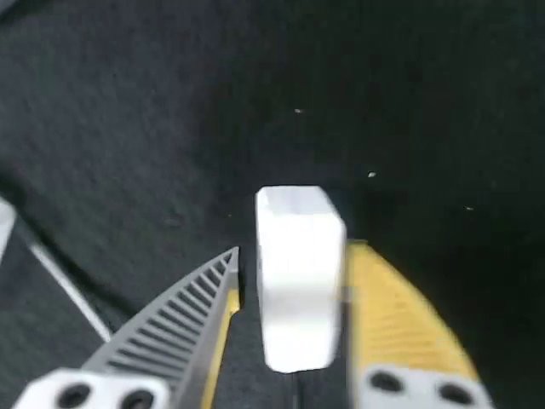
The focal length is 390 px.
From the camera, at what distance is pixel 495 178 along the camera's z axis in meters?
0.124

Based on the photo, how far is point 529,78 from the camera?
0.382ft

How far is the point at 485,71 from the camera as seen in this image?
0.383 feet

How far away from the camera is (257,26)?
0.384 ft

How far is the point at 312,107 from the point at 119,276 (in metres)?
0.089

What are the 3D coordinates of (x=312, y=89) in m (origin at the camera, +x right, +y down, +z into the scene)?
(0.015, -0.034, 0.120)

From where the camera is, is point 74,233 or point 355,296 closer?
point 355,296

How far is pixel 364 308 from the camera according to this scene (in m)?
0.097

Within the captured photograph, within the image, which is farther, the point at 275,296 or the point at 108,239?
the point at 108,239

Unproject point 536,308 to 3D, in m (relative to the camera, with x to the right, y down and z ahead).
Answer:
(0.094, 0.037, 0.133)

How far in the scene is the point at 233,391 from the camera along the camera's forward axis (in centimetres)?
14.7

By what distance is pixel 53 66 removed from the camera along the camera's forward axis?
12.3 cm

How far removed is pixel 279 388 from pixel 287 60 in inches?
4.56

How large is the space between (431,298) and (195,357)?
0.088 m

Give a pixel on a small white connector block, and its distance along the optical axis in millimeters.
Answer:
(299, 281), 105 millimeters

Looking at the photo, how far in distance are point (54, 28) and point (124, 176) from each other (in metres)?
0.050

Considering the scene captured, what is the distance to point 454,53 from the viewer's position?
0.116 meters
